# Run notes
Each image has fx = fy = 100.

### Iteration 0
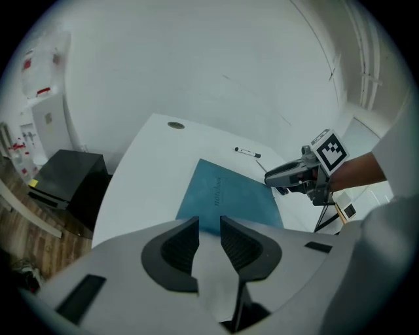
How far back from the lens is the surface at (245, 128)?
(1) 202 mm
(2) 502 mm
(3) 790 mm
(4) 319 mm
3
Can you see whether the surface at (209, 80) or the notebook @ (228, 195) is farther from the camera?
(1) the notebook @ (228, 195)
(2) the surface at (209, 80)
2
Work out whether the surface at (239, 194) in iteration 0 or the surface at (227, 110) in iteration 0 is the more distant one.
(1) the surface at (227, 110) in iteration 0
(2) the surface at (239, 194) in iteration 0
1

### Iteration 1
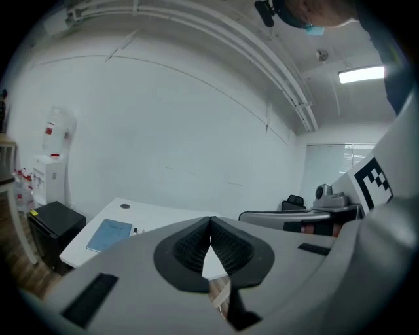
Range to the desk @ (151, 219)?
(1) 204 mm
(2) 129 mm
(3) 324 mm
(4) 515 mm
4
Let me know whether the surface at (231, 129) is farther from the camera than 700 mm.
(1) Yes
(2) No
1
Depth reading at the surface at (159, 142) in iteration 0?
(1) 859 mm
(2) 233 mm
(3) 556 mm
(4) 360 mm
2
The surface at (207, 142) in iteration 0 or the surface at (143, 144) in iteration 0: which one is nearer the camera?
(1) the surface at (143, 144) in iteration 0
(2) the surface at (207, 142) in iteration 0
1
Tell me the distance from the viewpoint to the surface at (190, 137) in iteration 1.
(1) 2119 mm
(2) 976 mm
2
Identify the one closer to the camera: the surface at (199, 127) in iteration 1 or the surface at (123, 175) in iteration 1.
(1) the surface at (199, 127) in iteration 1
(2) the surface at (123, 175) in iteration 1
2
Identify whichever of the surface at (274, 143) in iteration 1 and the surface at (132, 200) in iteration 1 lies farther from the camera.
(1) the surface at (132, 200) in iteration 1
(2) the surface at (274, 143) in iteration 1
2
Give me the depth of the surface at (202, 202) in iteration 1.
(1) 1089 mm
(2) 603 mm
1
